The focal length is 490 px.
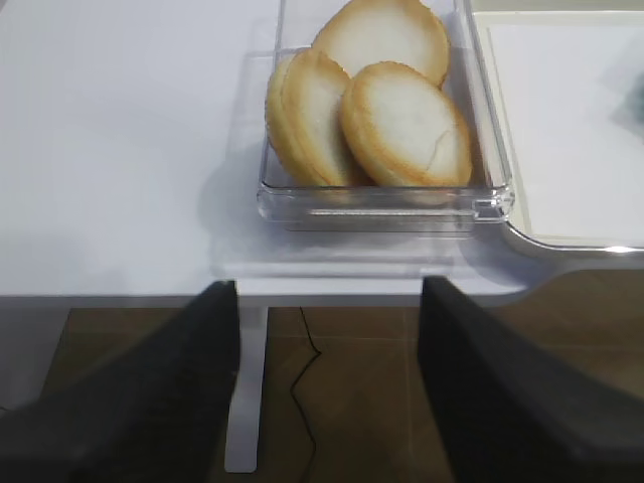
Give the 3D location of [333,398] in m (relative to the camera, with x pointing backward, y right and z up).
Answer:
(-0.995, 0.021, -0.362)

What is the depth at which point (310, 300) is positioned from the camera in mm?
288

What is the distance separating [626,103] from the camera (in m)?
0.370

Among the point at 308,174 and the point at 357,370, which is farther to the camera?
the point at 357,370

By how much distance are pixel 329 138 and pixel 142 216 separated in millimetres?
135

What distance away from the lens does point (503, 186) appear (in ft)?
0.872

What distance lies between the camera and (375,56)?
35.3 centimetres

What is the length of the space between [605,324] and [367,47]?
3.257 feet

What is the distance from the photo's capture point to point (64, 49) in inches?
16.90

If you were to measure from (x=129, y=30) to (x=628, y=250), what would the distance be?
1.390ft

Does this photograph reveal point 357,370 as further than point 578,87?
Yes

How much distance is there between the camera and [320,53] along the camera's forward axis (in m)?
0.310

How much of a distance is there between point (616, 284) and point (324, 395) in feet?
2.347

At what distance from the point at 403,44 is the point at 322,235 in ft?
0.503

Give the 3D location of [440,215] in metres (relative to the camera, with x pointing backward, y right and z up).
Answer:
(-0.267, 0.063, 0.002)

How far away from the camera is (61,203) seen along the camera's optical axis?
33.1 centimetres

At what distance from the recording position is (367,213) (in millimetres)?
266

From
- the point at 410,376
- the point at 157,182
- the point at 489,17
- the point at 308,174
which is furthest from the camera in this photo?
the point at 410,376

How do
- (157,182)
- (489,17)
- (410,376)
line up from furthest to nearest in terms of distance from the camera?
1. (410,376)
2. (489,17)
3. (157,182)

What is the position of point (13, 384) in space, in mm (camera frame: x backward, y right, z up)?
(-955, -595, -319)

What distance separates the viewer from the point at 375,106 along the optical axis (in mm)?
284

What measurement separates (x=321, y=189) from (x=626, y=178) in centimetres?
21.2

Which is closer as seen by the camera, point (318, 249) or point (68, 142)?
point (318, 249)
